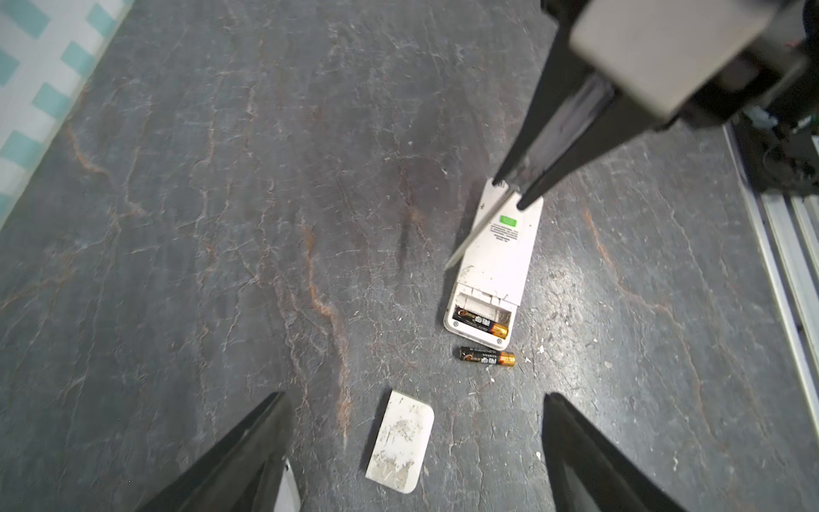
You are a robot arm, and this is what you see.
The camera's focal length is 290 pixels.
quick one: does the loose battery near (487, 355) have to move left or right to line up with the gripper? left
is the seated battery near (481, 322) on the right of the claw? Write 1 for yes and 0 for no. 1
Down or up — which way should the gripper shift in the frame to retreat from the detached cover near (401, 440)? up
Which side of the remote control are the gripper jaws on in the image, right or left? left
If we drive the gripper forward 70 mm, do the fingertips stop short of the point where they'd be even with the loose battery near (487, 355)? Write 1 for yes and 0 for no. 1
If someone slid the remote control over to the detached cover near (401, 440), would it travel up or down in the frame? down
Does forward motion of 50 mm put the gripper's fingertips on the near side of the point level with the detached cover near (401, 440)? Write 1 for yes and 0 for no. 1
